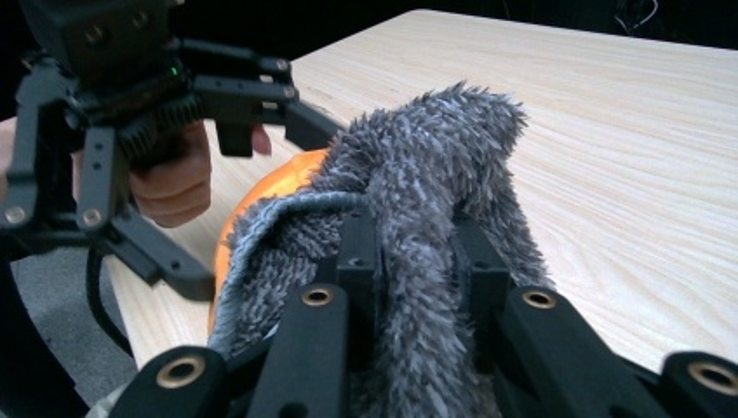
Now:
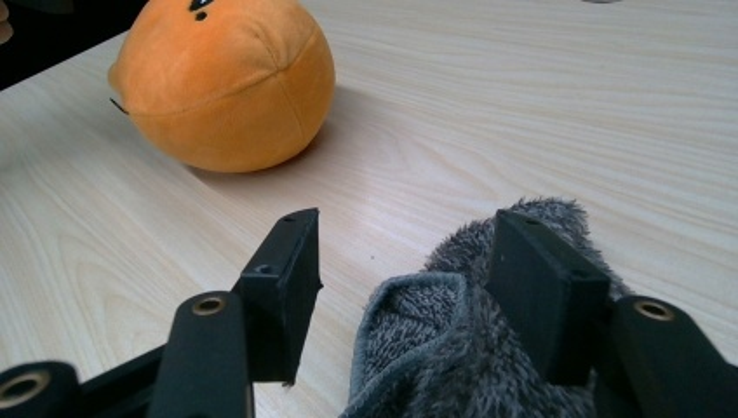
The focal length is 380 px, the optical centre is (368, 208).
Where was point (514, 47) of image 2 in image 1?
[701, 156]
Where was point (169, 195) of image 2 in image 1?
hidden
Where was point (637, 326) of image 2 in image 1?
on the gripper
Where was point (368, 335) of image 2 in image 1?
moved
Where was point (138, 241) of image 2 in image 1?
hidden
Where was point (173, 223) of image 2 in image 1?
hidden
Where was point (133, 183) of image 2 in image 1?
hidden
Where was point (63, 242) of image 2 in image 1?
hidden
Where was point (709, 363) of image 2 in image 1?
on the gripper
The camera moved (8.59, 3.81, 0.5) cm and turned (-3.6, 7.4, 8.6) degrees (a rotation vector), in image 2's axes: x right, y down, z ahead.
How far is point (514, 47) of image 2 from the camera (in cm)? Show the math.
Same point in image 1: (701, 156)
Lens distortion: small
With the camera's turn undone = (701, 156) rotated by (3.6, -7.4, -8.6) degrees = (615, 96)
Shift in x = 615 - 514 = 101 px
Pixels from centre = 615 - 368 = 247 px
Depth = (focal length * move right - pixels from centre * move ahead) / shift = (380 * 8.59 - 247 * 0.5) / 101 = (3264.2 - 123.5) / 101 = 3140.7 / 101 = 31.1 cm
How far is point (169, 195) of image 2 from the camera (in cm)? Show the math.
Same point in image 1: hidden, so can't triangulate
Estimated depth ~ 25.9 cm
